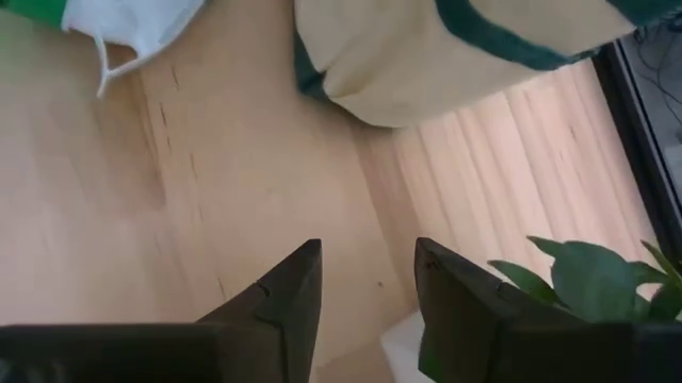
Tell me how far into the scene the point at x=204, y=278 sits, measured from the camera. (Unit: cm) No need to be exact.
roughly 17 centimeters
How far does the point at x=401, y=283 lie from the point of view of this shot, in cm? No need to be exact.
roughly 21 centimeters
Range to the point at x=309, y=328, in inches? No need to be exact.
roughly 3 inches
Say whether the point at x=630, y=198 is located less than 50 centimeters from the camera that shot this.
yes
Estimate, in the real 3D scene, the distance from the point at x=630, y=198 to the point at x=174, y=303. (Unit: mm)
roughly 380 millimeters
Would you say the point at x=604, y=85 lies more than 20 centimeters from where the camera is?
yes
